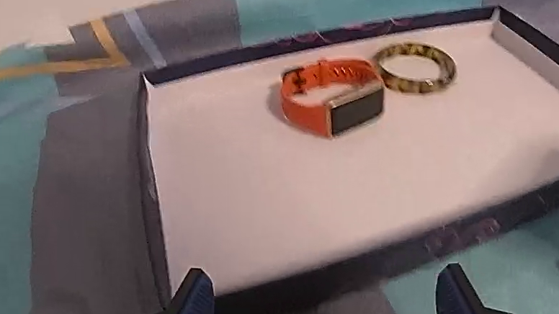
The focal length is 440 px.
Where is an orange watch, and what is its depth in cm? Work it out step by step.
Location: (361, 104)
Opposite edges: (283, 112), (381, 80)
Apparent size = √((381 − 283)² + (112 − 80)²) = 103 px
Actual size ≈ 6.3 cm
Depth = focal length × actual size / apparent size = 440 × 6.3 / 103 = 26.9 cm
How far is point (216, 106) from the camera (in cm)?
29.2
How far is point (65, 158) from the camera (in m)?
0.258
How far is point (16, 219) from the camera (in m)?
0.221
